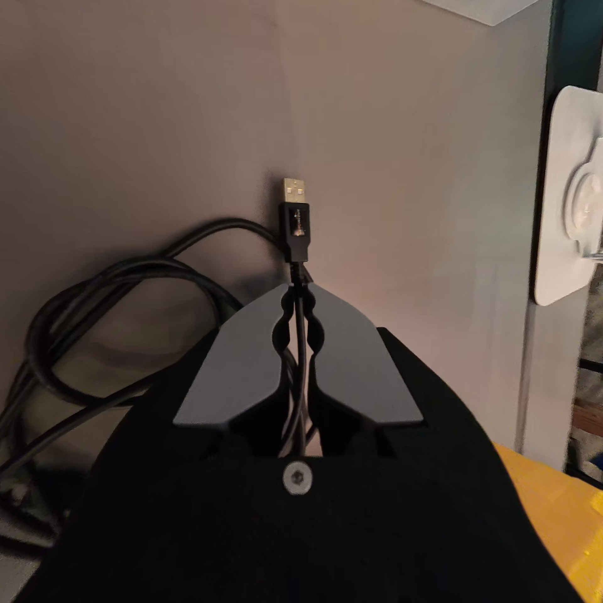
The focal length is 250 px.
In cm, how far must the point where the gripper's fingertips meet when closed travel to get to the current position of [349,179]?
7.8

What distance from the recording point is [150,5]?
0.102 m

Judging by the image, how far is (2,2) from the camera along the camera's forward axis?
0.085 m

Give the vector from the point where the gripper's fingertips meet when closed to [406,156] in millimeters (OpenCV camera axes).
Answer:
(74, -94, 31)

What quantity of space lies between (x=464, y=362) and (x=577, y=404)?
9.836 ft

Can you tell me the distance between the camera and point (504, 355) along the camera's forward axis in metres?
0.287

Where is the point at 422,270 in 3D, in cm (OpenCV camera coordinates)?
(9.7, -2.5, 20.3)

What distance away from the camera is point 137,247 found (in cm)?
11.4

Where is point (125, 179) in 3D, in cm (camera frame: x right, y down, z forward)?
(-7.5, -5.2, 10.8)

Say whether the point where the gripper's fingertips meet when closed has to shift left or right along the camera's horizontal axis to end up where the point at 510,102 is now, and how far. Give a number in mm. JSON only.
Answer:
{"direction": "right", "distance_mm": 181}

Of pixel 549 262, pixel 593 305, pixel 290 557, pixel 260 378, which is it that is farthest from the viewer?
pixel 593 305

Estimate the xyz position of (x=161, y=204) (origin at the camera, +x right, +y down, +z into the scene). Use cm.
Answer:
(-6.4, -4.4, 11.6)

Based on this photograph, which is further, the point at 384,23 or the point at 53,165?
the point at 384,23

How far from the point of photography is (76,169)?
101mm

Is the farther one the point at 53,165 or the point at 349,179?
the point at 349,179

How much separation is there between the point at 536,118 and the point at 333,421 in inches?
13.48

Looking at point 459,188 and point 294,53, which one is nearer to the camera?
point 294,53

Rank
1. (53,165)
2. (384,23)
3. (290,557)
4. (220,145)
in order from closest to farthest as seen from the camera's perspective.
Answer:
(290,557) → (53,165) → (220,145) → (384,23)

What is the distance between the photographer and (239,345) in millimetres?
89

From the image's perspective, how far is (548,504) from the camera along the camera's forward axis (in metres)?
0.195

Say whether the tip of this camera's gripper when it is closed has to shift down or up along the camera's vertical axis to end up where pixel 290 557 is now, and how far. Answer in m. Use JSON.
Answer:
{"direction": "down", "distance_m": 0.048}

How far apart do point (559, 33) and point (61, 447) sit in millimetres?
481

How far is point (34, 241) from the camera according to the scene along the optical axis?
9.9cm

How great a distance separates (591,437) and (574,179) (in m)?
4.355

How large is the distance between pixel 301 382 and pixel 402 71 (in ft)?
0.680

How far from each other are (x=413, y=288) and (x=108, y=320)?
0.198 m

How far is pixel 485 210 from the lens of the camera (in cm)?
22.7
